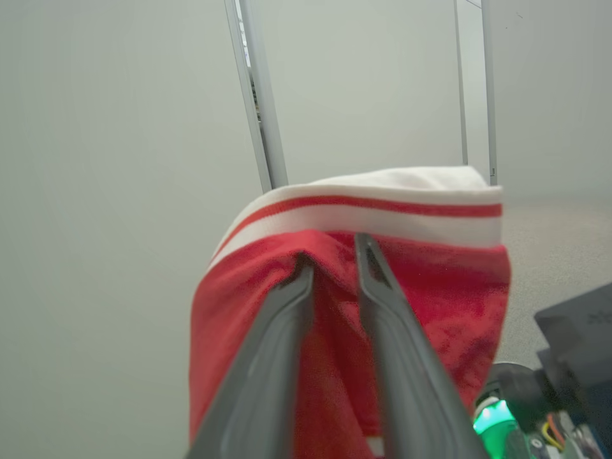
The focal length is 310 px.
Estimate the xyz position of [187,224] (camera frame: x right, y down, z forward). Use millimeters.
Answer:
(-233, -12, 650)

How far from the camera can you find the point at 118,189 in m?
0.572

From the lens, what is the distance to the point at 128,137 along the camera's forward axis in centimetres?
57.1

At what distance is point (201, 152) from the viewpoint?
2.130ft

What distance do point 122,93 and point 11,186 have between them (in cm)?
21.8

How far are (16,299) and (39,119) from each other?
274 mm

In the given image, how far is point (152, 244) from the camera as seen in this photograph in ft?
2.020

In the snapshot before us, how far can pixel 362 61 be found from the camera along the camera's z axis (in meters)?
0.777

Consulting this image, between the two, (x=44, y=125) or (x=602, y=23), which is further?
(x=602, y=23)

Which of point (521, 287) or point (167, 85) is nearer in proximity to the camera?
point (521, 287)

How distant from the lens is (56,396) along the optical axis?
54.9 cm

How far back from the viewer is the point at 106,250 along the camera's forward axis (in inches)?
22.53

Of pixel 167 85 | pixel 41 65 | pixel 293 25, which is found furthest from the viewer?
pixel 293 25

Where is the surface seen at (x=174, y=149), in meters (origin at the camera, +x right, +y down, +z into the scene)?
(-0.248, -0.153, 0.618)

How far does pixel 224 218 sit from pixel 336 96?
0.414 metres

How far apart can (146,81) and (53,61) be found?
0.130 meters

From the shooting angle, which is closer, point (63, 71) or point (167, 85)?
point (63, 71)

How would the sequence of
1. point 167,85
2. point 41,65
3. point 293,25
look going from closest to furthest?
1. point 41,65
2. point 167,85
3. point 293,25

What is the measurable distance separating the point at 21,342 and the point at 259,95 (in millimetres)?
613

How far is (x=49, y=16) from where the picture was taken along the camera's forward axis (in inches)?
18.96

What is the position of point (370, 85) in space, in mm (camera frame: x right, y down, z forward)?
(171, -382, 796)

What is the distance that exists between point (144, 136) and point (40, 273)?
0.273 m

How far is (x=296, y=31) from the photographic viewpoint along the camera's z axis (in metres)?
0.735
